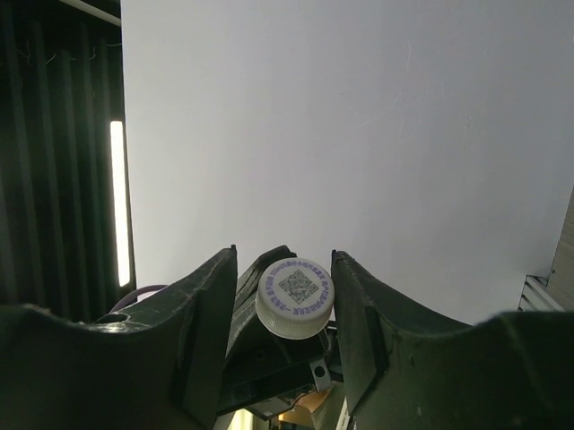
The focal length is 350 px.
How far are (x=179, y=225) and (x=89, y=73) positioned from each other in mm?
1554

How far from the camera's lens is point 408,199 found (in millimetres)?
735

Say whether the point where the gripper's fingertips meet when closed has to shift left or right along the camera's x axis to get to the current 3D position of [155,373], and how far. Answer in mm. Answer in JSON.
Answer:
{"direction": "left", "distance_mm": 19}

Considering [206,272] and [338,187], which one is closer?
[206,272]

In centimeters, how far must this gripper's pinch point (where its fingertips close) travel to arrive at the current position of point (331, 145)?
62.3

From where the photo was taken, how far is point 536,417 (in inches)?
1.26

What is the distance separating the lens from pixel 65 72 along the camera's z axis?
1786 mm

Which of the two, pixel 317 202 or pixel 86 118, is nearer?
pixel 317 202

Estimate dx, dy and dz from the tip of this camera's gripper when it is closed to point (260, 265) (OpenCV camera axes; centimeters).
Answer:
(-0.9, 0.4, 0.0)

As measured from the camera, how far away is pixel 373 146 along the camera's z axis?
2.378 ft

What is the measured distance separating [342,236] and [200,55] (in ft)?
1.66

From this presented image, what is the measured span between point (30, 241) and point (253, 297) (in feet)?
6.68

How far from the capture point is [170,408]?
70 mm

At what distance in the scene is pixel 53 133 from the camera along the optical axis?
1831 mm

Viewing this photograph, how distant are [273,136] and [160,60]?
1.012 ft

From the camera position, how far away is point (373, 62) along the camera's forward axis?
68.7 centimetres

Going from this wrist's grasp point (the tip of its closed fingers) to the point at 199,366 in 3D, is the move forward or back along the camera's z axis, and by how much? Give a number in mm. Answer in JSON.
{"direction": "back", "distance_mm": 63}

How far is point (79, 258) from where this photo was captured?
2.00m

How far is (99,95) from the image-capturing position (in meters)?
2.03

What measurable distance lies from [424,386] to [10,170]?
2050mm

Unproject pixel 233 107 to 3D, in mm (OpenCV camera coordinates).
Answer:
(-120, -235, 771)

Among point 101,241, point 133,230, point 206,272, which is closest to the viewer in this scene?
point 206,272

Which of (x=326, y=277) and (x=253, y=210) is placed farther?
(x=253, y=210)

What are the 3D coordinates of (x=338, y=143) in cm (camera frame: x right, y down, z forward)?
(10.6, -14.9, 73.9)

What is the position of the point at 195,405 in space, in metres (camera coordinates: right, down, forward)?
(-0.022, 0.046, 0.083)

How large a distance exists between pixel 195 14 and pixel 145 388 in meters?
0.84

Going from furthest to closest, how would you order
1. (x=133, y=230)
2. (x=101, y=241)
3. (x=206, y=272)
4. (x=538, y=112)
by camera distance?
1. (x=101, y=241)
2. (x=133, y=230)
3. (x=538, y=112)
4. (x=206, y=272)
